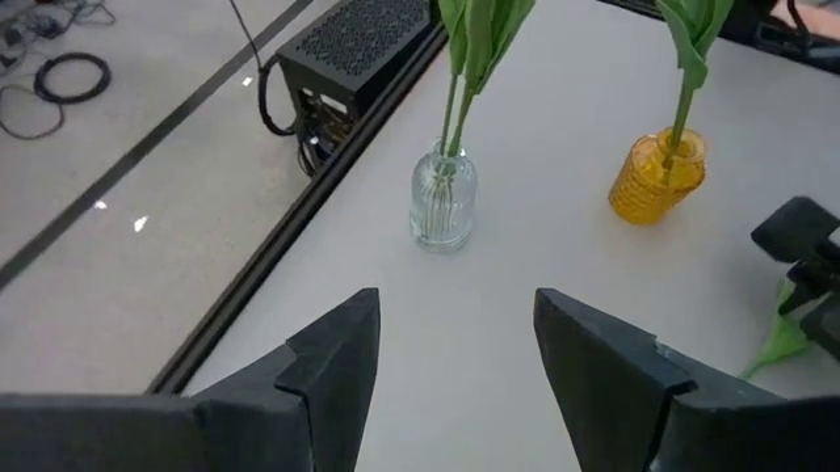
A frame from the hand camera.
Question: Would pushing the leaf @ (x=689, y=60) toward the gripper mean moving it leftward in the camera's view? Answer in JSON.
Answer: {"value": "yes"}

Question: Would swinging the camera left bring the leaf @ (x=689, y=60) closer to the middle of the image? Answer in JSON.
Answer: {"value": "no"}

